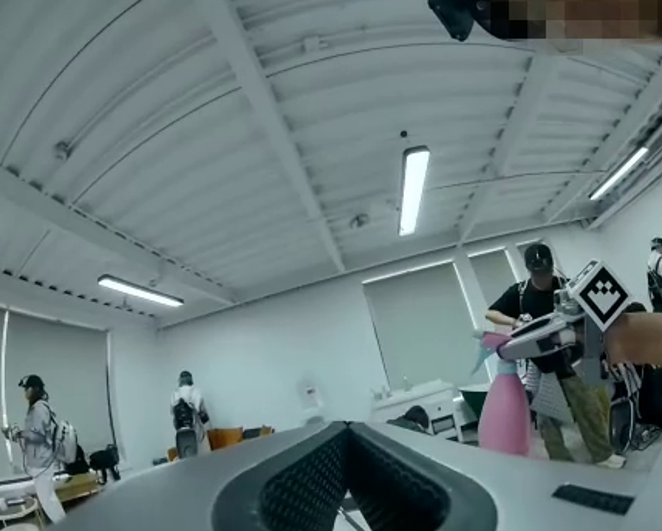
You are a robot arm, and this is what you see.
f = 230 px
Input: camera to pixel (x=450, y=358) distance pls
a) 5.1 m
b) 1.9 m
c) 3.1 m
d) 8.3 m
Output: c)
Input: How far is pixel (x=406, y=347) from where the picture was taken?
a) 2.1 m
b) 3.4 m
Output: b)
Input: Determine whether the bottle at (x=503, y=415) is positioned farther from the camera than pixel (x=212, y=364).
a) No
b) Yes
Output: a)
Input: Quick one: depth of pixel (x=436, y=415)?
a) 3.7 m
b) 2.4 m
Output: b)
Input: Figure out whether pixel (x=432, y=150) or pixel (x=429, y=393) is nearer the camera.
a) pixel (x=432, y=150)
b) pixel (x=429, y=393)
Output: a)
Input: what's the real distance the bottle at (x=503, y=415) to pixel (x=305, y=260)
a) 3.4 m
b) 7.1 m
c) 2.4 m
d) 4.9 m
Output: a)
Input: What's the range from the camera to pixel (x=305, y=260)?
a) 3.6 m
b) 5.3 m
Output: a)
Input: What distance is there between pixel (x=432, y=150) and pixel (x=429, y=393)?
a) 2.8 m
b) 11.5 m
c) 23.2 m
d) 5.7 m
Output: a)
